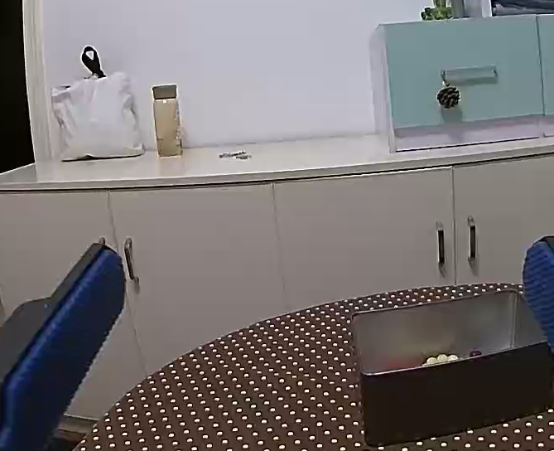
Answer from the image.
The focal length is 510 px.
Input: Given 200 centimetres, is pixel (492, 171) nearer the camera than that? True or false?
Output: true
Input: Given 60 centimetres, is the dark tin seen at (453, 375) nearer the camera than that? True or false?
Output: true
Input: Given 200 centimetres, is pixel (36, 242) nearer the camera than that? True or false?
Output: true
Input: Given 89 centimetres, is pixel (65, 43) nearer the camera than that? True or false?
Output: false
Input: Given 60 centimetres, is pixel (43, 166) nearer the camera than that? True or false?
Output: false
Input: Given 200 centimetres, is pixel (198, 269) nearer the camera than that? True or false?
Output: true
